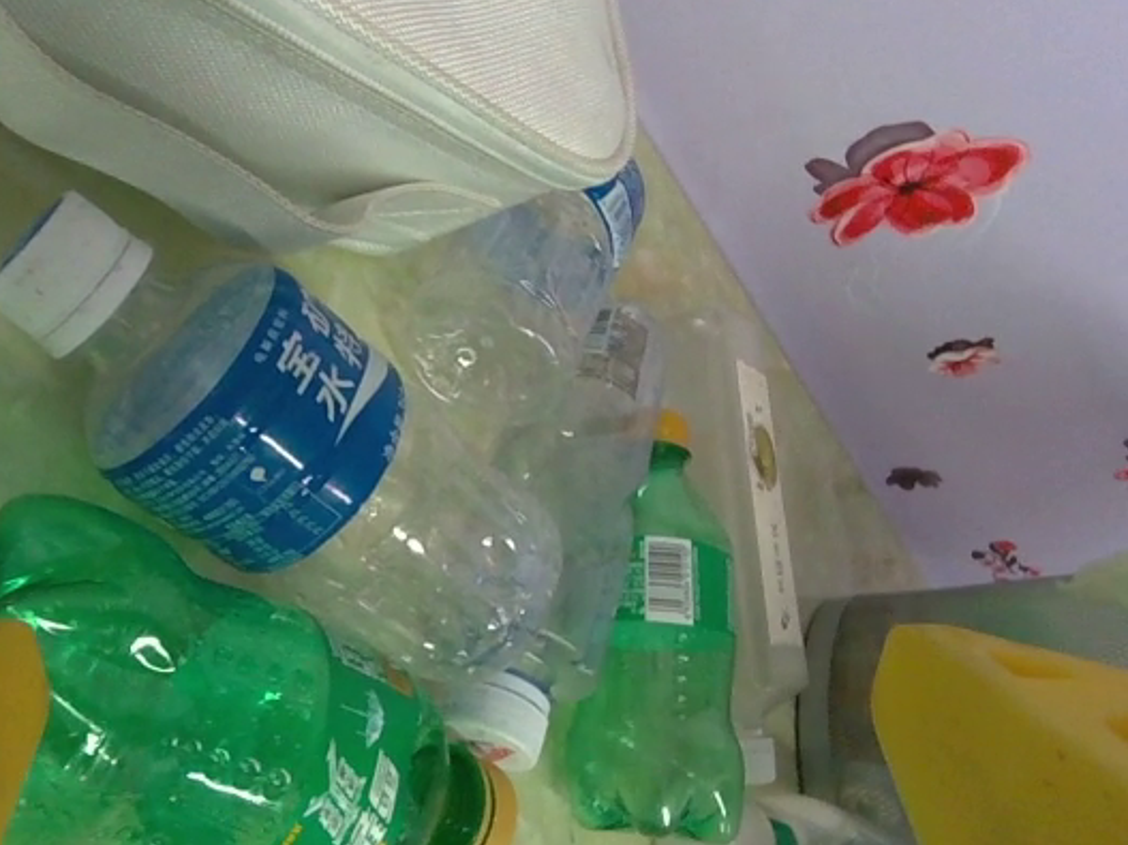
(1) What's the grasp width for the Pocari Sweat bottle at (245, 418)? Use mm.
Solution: 57
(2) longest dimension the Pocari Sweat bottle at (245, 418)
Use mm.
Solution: 157
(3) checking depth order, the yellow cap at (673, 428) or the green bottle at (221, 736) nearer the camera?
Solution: green bottle
